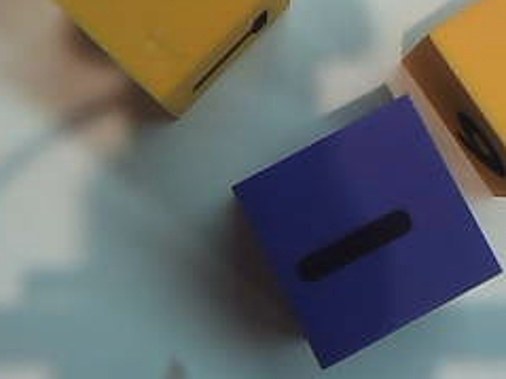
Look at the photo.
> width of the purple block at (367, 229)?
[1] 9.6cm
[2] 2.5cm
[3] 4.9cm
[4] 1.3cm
[3]
